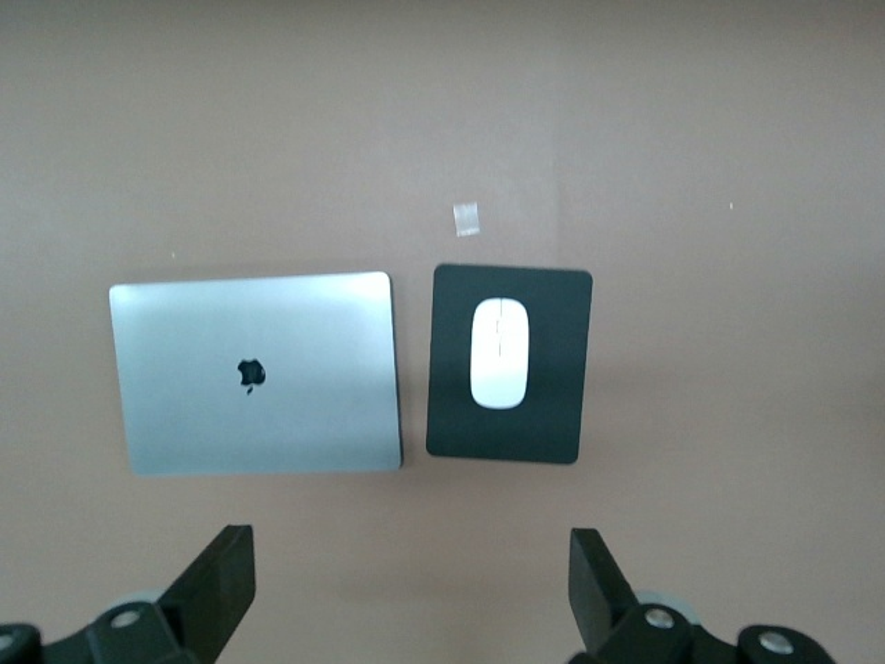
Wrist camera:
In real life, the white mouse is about 4.6 inches long.
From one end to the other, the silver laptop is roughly 12.1 inches.
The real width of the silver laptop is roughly 8.3 inches.
